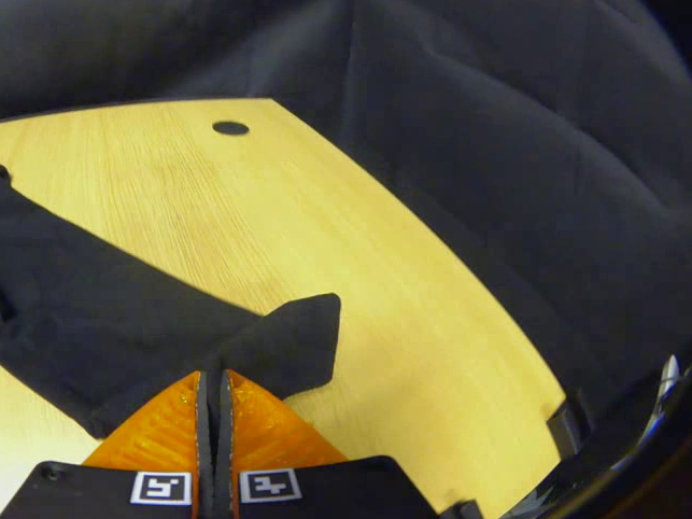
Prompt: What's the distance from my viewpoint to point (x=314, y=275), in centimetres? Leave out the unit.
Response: 27.1

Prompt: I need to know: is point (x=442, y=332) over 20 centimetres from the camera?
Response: Yes

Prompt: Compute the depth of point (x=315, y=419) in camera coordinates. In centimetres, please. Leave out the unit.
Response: 18.6

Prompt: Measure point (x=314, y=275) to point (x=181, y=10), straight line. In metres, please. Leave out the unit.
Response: 0.654

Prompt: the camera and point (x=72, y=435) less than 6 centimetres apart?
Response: No

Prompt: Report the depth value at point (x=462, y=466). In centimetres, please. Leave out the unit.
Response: 19.4

